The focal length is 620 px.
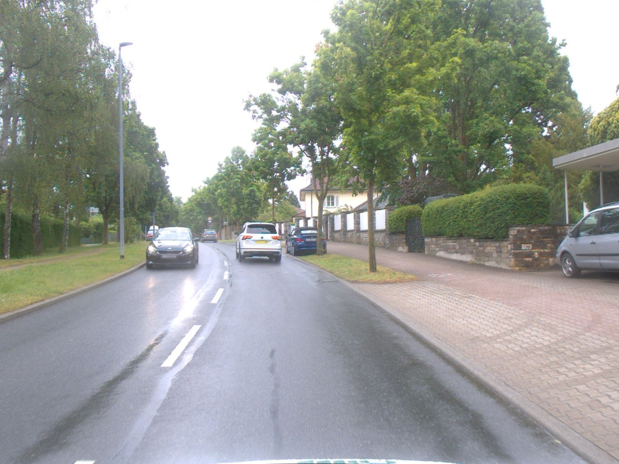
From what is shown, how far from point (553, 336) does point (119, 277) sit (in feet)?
43.9

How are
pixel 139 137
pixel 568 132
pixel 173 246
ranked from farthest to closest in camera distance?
1. pixel 139 137
2. pixel 568 132
3. pixel 173 246

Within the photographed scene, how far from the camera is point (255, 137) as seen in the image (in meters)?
46.4

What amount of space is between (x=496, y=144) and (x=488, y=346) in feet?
95.6

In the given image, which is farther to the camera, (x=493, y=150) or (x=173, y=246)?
(x=493, y=150)

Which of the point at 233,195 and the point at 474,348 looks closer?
the point at 474,348

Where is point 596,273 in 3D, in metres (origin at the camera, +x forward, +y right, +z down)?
(15.71, 7.24, 1.00)

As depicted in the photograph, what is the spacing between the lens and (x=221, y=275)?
63.0 feet

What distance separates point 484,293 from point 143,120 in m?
42.7

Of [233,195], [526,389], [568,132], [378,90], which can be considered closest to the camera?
[526,389]

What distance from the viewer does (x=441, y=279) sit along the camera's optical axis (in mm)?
15871

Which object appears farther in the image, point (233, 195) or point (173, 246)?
point (233, 195)

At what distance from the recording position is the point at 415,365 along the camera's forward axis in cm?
704

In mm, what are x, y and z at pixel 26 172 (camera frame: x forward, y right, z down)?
(27147, -12240, -2464)

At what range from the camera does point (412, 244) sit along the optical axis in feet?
101

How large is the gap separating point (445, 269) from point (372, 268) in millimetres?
2170

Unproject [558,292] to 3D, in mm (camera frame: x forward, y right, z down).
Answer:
(12082, 4828, 1112)

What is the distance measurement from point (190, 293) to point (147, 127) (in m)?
41.3

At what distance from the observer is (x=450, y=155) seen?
33.6 meters

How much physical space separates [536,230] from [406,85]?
5.80 metres

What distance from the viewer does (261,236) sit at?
25.9 meters

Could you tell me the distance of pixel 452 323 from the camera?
9.50 m

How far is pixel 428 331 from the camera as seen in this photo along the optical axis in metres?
9.23
